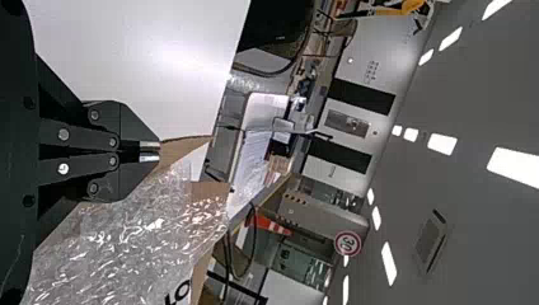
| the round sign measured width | 0.45 meters |
